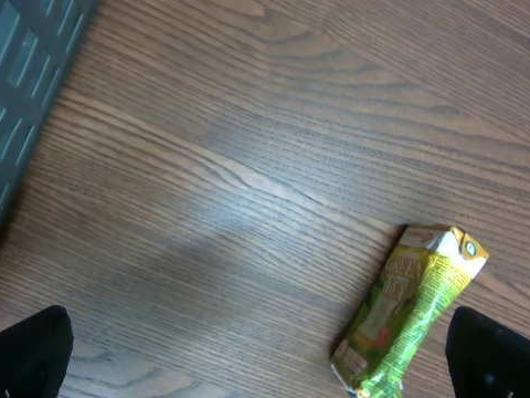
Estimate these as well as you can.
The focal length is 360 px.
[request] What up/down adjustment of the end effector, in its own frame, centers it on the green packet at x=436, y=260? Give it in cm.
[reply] In the tool frame, the vertical correction needed to align with the green packet at x=436, y=260 is 7.2 cm down.
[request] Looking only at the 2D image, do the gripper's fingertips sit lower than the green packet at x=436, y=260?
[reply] Yes.
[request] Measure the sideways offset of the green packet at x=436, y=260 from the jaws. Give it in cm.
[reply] 12.5 cm to the right to line up with the green packet at x=436, y=260.
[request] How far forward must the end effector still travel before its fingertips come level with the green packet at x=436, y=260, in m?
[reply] 0.130 m ahead.
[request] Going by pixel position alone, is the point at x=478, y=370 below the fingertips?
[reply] Yes.
